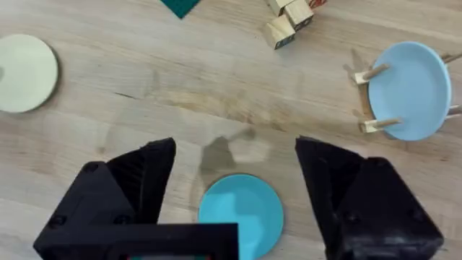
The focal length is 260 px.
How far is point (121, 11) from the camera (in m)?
0.392
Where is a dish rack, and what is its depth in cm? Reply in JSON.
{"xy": [372, 72], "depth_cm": 33.7}
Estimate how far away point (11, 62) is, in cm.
38.7
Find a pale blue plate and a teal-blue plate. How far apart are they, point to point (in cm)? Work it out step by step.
Pale blue plate: pixel (408, 89), depth: about 30.3 cm
Teal-blue plate: pixel (240, 210), depth: about 36.0 cm
Gap across the image: about 24.8 cm
Depth gap = 36.0 - 30.3 = 5.7 cm
Straight-line distance = sqrt(gap across the image^2 + depth gap^2) = sqrt(24.8^2 + 5.7^2) = 25.4 cm
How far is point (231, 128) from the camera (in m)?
0.375
